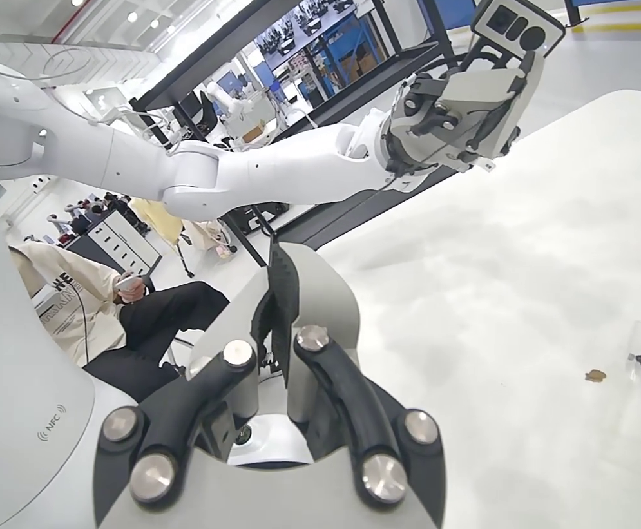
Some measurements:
Prompt: Out of the scrap at (593, 375) and the point at (497, 11), which one is the farther away?
Response: scrap at (593, 375)

Prompt: Out of the point at (527, 307) and the point at (316, 395), which one is the farther away?
Response: point at (527, 307)

Prompt: Out of the point at (179, 525) and the point at (118, 384), which one is the farther away?
Response: point at (118, 384)

Prompt: Out of the point at (314, 401) and the point at (111, 82), which one is the farther away?
Response: point at (111, 82)

Prompt: I want to know how far the point at (179, 525) is from the scrap at (593, 375). I need it in mm. Just the number.
Response: 326

